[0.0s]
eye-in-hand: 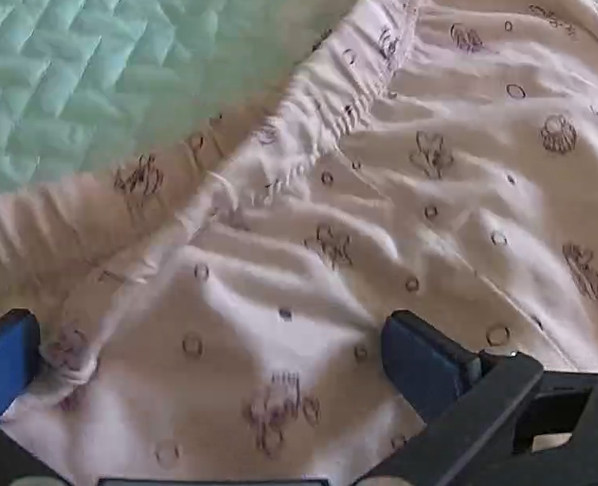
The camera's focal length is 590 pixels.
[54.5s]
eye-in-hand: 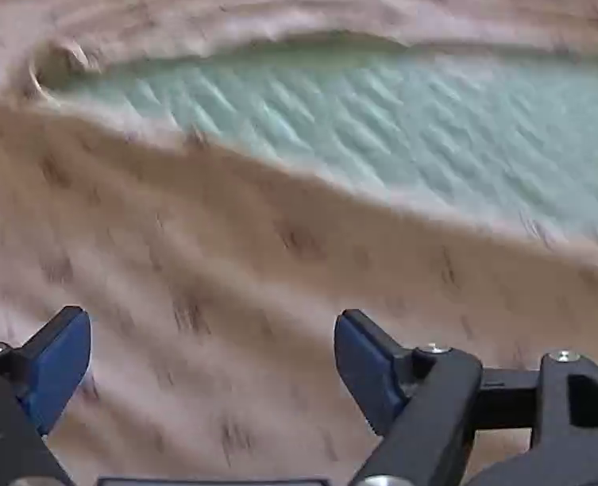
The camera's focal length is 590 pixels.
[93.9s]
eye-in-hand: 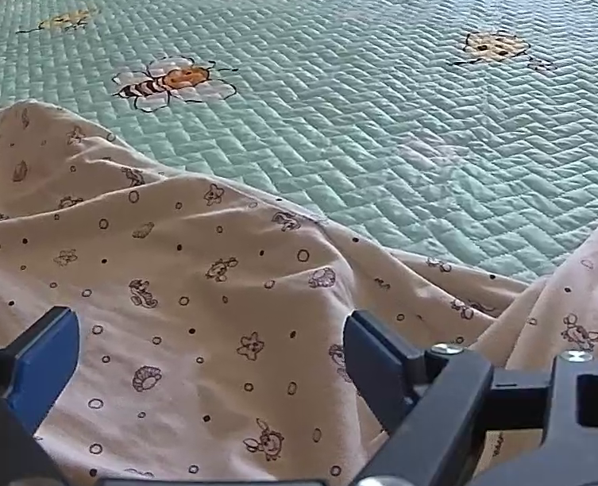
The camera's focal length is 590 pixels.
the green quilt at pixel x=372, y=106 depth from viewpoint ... 46.7cm.
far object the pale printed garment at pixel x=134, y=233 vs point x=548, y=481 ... The pale printed garment at pixel x=134, y=233.
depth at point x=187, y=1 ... 78.2cm.
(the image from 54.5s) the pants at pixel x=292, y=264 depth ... 22.4cm.
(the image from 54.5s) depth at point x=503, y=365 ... 18.8cm.
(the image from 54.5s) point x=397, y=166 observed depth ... 25.6cm.
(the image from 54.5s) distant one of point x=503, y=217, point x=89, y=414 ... Point x=503, y=217.
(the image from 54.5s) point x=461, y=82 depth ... 29.5cm.
